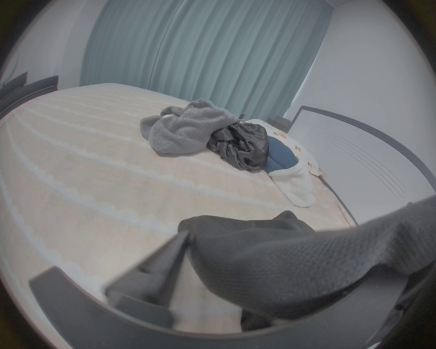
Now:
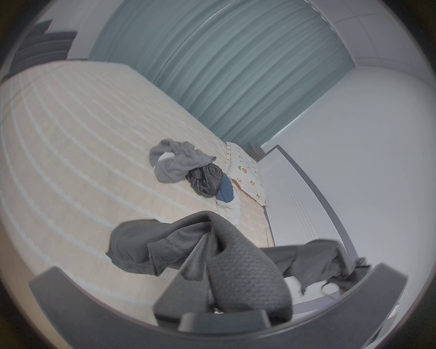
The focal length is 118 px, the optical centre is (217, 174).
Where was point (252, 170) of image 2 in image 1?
[289, 136]
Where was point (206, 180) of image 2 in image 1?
[245, 139]
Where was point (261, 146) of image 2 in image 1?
[284, 116]
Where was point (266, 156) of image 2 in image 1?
[295, 123]
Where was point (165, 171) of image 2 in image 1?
[166, 132]
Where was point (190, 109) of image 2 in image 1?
hidden
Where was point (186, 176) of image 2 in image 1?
[208, 145]
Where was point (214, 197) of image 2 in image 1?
[263, 170]
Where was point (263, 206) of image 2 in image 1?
[320, 176]
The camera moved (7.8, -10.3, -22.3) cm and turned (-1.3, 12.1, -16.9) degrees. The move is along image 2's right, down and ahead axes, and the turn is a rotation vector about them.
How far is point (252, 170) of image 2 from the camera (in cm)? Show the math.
Match in image 1: (289, 136)
Lens distortion: too large to triangulate
Depth ≈ 107.7 cm
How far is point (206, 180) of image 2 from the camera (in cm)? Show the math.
Match in image 1: (245, 139)
Lens distortion: small
Corrected for the turn = (245, 139) rotated by (1.3, -12.1, 16.9) degrees = (229, 143)
Parallax in y = 143 - 180 = -37 px
Pixels from centre = 143 - 174 = -31 px
Depth = (focal length * move down - pixels from centre * move ahead) / parallax = (118 * (-10.3) - (-31) * (-22.3)) / (-37) = (-1215.4 - 691.3) / (-37) = -1906.7 / (-37) = 51.5 cm
